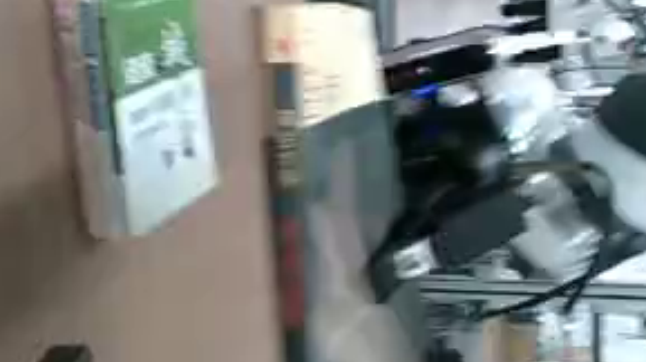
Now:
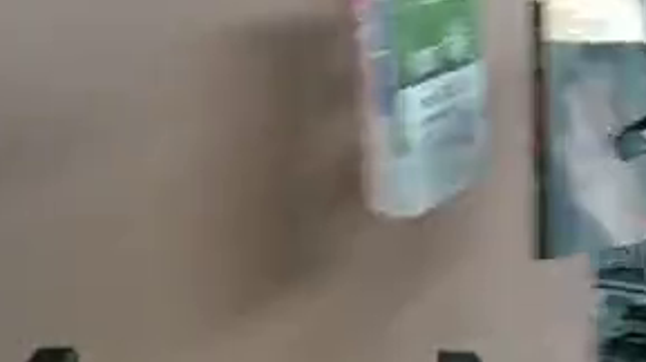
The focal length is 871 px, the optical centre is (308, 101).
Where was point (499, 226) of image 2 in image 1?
[234, 237]
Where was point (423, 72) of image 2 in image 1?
[138, 81]
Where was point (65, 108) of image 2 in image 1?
out of view
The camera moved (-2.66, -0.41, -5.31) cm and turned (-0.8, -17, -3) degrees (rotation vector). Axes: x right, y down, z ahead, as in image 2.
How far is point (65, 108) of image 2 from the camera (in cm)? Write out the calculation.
Match in image 1: out of view, so can't triangulate
Depth by eye ≈ 54.7 cm
